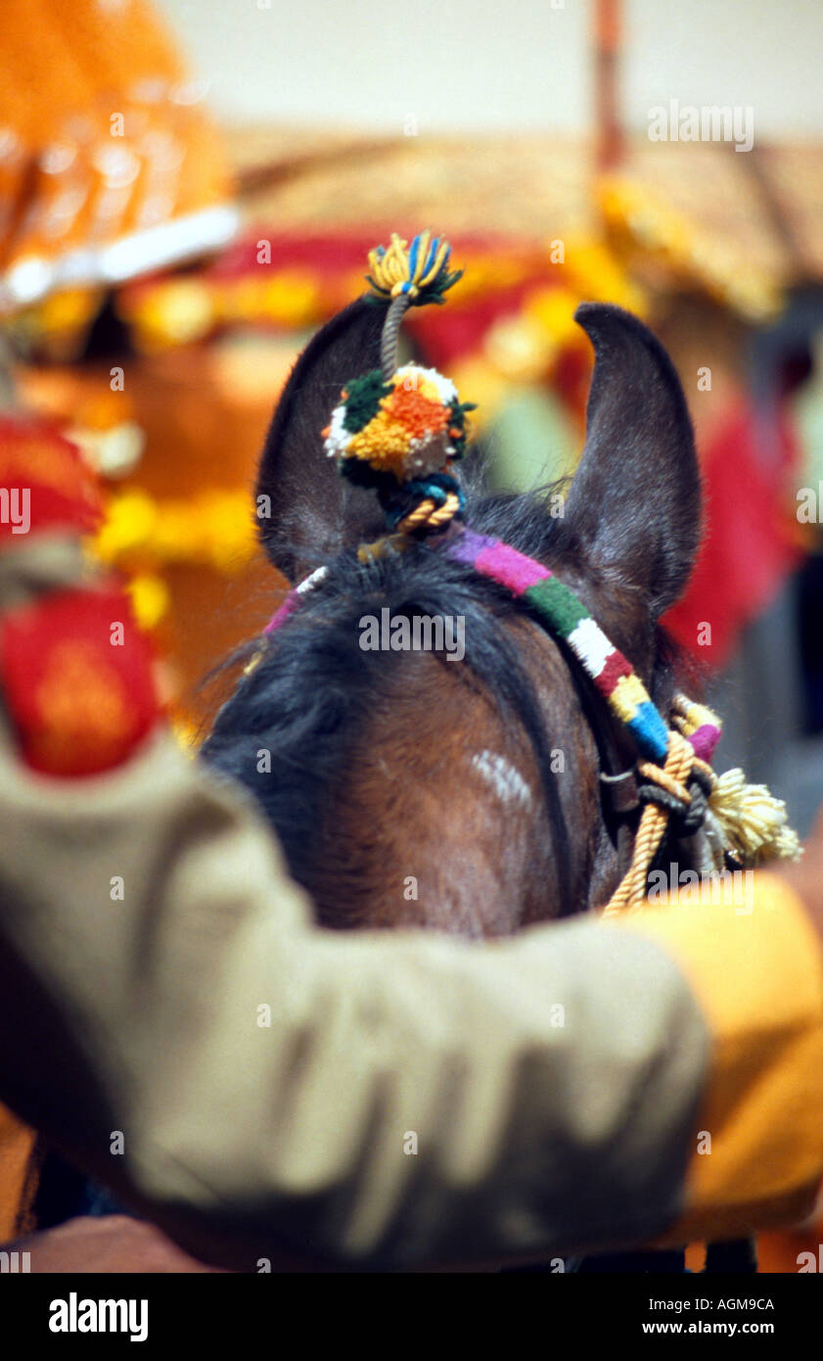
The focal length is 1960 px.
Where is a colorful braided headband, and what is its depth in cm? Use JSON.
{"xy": [426, 505], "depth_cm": 106.7}
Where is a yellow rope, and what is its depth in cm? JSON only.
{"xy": [653, 823], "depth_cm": 102.9}
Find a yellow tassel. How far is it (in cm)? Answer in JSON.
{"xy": [753, 821], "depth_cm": 109.3}
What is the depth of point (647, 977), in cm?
75.1
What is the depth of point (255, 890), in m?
0.73
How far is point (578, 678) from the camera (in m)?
1.05
